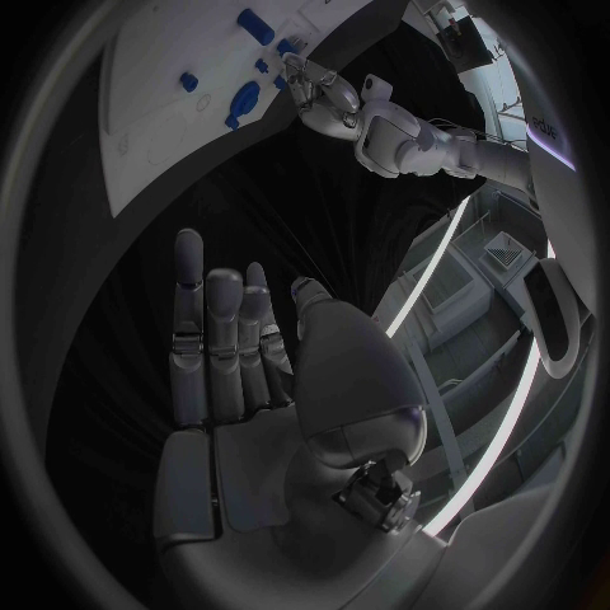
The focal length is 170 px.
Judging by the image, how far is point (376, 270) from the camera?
1364mm

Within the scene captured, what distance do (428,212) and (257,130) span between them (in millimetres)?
1500

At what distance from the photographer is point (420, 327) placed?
1900 mm

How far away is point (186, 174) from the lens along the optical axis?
0.849ft

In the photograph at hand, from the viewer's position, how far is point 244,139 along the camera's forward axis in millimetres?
390

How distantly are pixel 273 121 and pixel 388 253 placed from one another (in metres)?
1.220

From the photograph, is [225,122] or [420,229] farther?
[420,229]

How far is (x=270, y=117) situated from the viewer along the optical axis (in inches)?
15.89

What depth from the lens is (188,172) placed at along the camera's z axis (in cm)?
26.1

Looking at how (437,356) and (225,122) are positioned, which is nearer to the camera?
(225,122)

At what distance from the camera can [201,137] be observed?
0.683 ft

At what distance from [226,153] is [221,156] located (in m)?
0.021

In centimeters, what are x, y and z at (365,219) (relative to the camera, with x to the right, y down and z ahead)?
(45.5, -47.9, 110.1)

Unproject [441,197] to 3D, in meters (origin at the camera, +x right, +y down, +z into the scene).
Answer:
(1.208, -0.732, 1.067)

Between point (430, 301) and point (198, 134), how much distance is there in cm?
251.8

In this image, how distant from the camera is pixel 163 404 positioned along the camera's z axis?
2.341 ft

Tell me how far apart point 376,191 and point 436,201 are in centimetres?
64.5

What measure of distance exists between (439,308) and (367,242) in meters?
1.389

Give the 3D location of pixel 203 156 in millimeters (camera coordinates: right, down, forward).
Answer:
(-197, -241, 270)

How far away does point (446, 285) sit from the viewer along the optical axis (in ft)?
5.845
